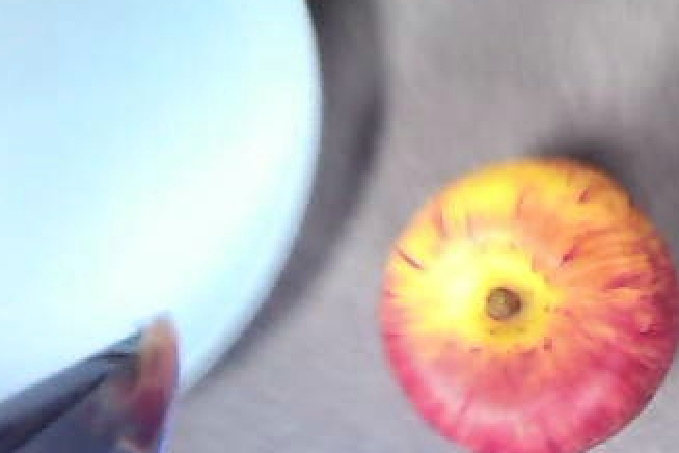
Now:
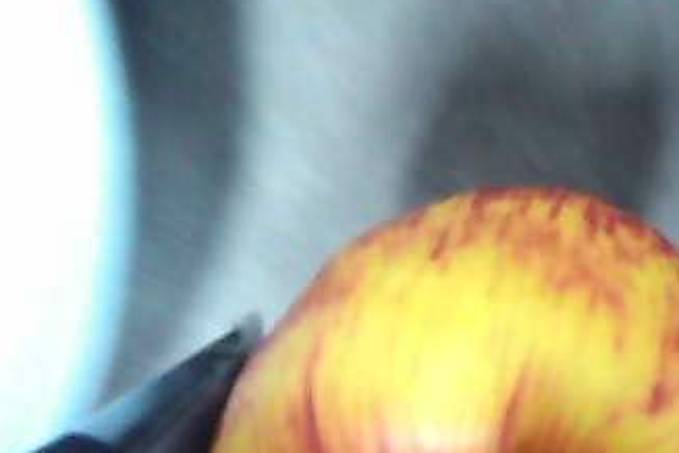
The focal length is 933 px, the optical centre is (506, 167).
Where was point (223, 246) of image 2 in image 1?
[354, 207]
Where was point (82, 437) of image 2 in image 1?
on the gripper
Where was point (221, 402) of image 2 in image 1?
on the gripper
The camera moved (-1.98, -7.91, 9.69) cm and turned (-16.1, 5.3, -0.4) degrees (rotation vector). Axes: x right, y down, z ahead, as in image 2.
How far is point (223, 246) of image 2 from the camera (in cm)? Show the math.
Same point in image 1: (354, 207)
Lens distortion: small
Without the rotation = (354, 207) rotated by (16.1, -5.3, 0.4) degrees = (258, -63)
Shift in y = -63 − 246 = -309 px
Pixels from centre = -63 − 167 = -230 px
Depth = (focal length × move down − pixels from centre × move ahead) ÷ shift = (933 × (-7.91) − (-230) × 9.69) ÷ (-309) = (-7380.03 − (-2228.7)) ÷ (-309) = -5151.33 ÷ (-309) = 16.7 cm
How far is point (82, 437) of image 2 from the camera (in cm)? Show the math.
Same point in image 1: it moves with the camera, so can't triangulate
Depth by eye ≈ 9.5 cm
